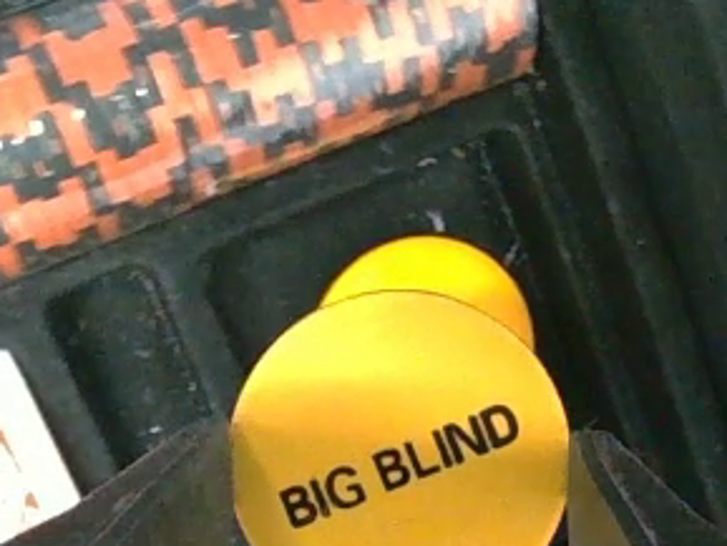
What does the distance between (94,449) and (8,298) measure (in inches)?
1.23

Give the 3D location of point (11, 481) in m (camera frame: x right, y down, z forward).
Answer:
(-0.061, 0.036, 0.193)

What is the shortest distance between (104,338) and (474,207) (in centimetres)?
8.1

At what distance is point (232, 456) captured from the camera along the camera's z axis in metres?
0.145

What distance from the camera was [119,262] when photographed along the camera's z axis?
0.195 m

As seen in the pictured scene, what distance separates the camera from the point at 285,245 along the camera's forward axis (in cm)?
21.6

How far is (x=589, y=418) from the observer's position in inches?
9.14

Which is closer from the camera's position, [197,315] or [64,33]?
[64,33]

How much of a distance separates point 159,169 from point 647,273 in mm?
93

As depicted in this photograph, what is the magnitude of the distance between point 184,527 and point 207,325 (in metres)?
0.088

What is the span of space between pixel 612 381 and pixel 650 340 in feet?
0.055

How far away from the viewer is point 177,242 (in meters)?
0.198

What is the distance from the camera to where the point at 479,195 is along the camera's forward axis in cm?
23.3

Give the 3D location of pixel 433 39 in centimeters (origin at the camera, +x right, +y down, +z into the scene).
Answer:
(1.2, -4.0, 18.7)

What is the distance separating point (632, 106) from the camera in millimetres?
197

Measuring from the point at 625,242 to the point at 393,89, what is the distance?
0.054 m

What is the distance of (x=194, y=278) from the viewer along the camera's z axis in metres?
0.201

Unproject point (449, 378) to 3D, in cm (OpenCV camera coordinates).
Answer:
(1.1, 1.4, 14.4)

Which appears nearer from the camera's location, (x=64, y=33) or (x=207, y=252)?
(x=64, y=33)

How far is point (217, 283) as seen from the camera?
0.210 m
